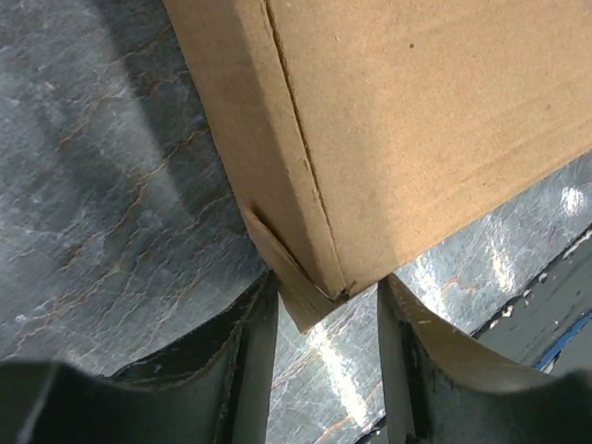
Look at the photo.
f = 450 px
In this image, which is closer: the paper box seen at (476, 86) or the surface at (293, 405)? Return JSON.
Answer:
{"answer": "paper box seen at (476, 86)"}
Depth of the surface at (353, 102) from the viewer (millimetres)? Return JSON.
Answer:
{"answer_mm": 101}
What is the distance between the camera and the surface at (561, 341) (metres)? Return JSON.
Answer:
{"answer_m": 0.274}
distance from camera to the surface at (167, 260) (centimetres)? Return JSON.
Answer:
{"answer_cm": 14.0}
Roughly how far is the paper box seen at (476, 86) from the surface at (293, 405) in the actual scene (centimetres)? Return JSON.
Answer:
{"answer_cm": 13.5}
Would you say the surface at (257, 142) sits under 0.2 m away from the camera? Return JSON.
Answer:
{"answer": true}
